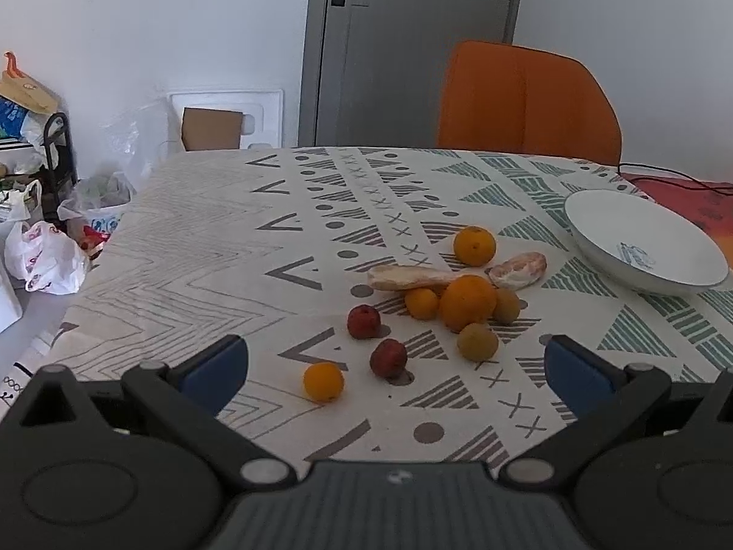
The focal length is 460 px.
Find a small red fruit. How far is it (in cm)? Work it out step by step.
Position in the image: (387, 362)
Edge pixels: (380, 377), (398, 341)
Size in the image = sqrt((398 - 380)^2 + (377 - 341)^2) = 40 px
Actual size: about 2.6 cm
Distance = focal length * actual size / size in the image = 460 * 2.6 / 40 = 29.9 cm
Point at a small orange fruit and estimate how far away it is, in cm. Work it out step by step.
Position in the image: (322, 378)
Edge pixels: (302, 381), (343, 381)
Size in the image = 343 - 302 = 41 px
Actual size: about 2.4 cm
Distance = focal length * actual size / size in the image = 460 * 2.4 / 41 = 26.9 cm
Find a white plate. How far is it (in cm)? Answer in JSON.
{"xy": [634, 238], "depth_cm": 49.3}
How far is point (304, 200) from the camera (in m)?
0.478
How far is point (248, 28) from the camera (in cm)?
152.3
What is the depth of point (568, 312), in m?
0.365
